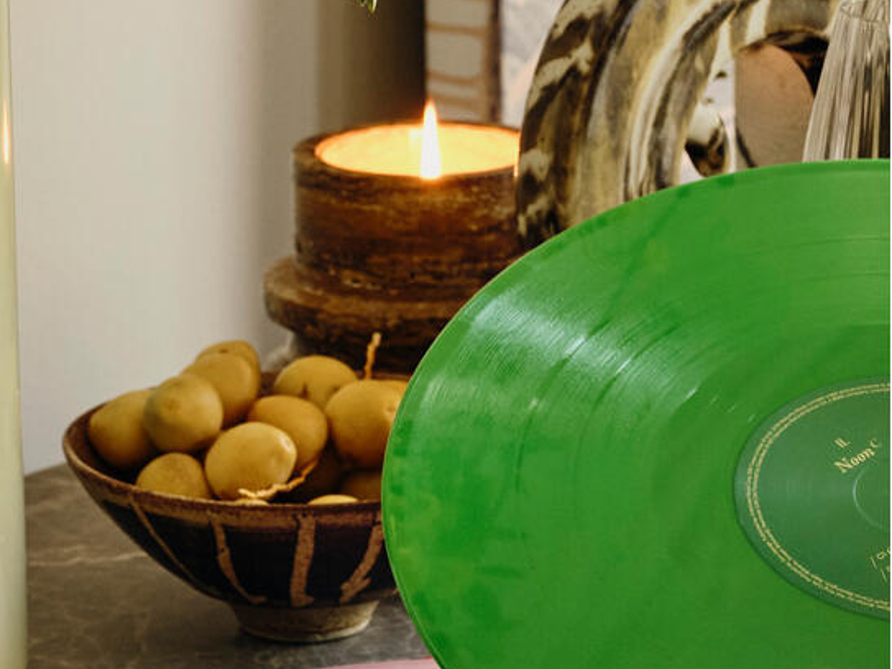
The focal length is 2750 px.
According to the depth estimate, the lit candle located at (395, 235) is 1077 mm from the camera.
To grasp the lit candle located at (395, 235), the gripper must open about 115 mm.
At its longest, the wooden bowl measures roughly 122 mm.
